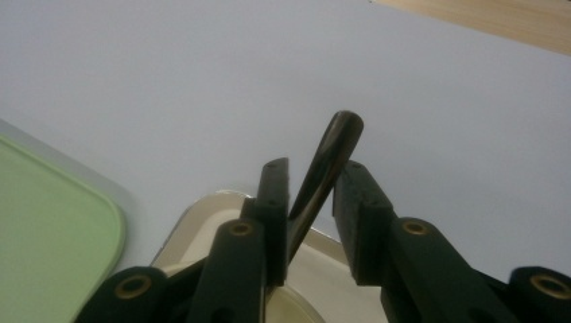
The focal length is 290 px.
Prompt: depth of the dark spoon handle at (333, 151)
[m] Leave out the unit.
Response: 0.094

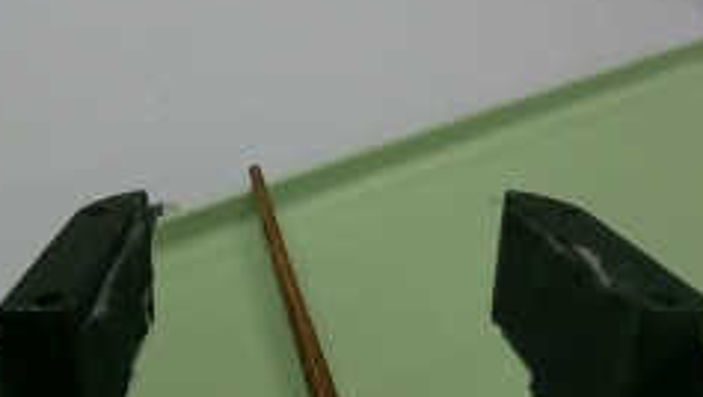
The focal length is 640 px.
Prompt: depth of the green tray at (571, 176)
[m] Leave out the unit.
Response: 0.288

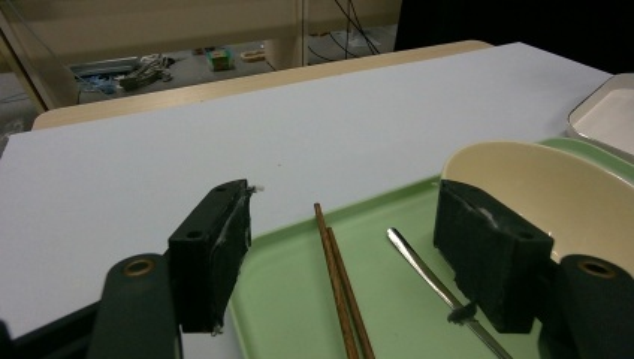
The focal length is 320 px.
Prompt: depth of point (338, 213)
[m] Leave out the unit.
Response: 0.254

